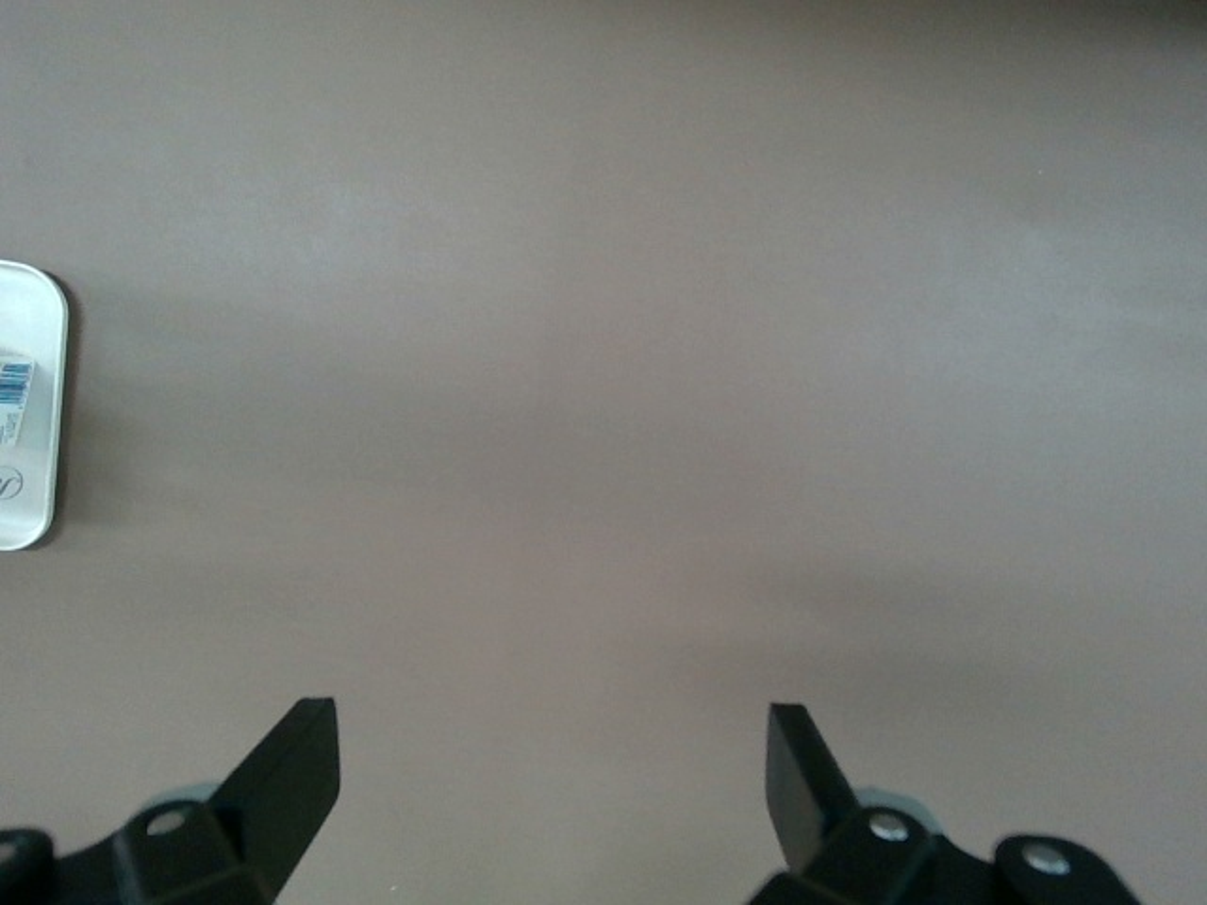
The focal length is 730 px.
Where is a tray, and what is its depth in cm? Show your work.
Pixel: (29, 406)
Edges: (34, 268), (34, 543)
Size in pixels = 543 - 268 = 275 px
Real size ≈ 21.0 cm
Distance = focal length × real size / size in pixels = 730 × 21.0 / 275 = 55.7 cm
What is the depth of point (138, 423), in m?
0.563
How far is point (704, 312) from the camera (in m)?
0.560
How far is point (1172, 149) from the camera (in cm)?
55.1
